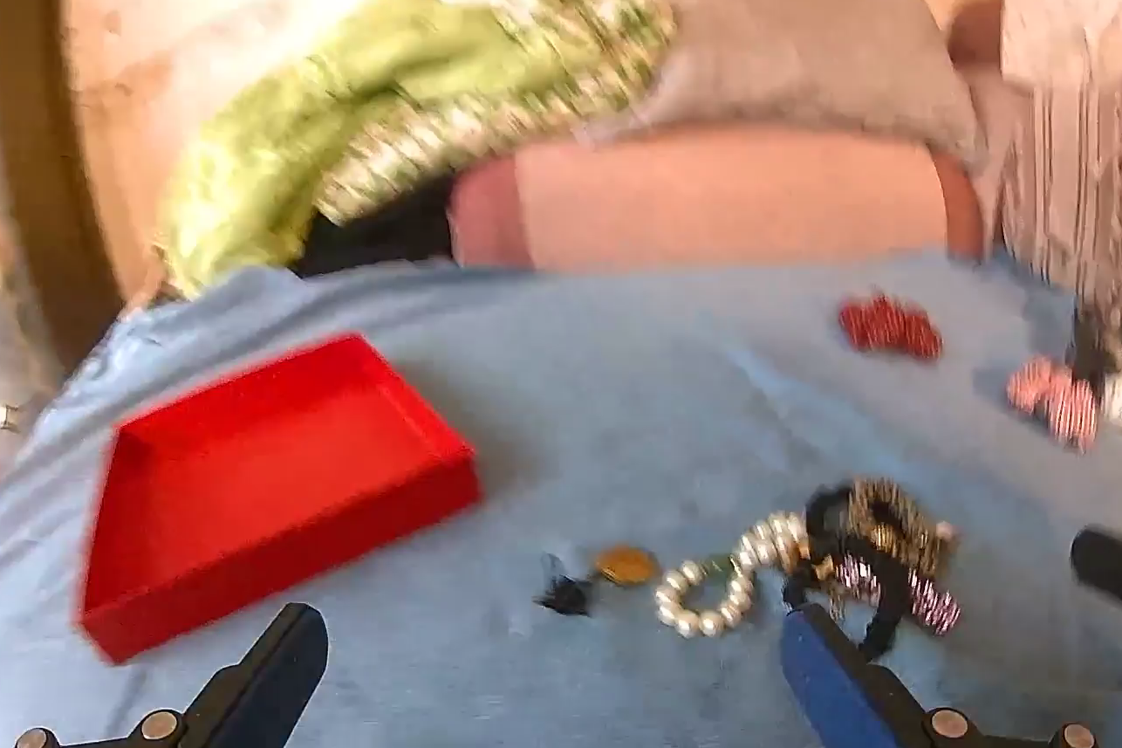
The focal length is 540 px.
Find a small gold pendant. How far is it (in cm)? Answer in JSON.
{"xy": [627, 564], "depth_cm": 23.8}
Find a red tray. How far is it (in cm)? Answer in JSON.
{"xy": [272, 481], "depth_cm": 32.0}
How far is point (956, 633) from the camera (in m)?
0.175
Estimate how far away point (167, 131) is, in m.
0.774
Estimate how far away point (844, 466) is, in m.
0.282
